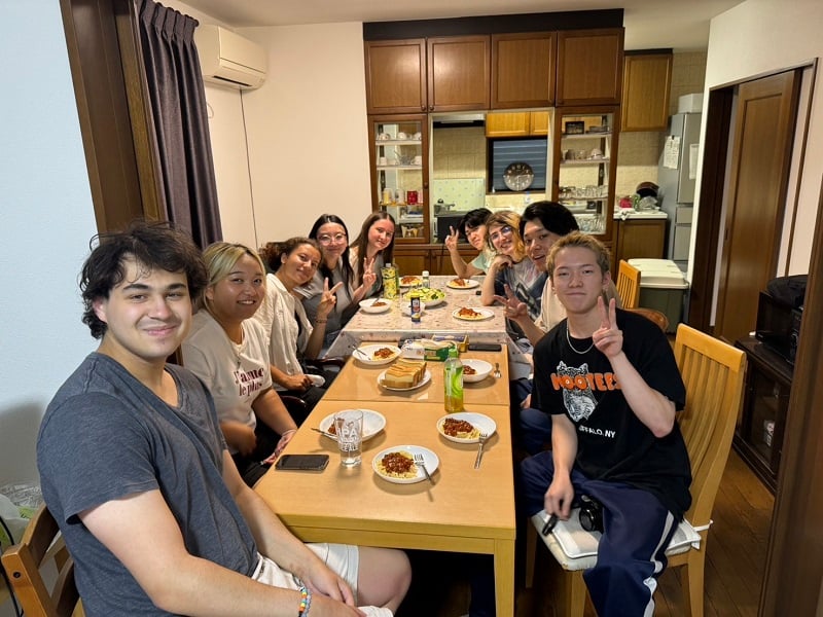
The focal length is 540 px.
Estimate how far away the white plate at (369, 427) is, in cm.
166.9
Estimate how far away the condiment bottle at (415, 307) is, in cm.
260.9
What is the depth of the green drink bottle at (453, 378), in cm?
171.3
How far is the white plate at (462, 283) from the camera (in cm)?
344.1
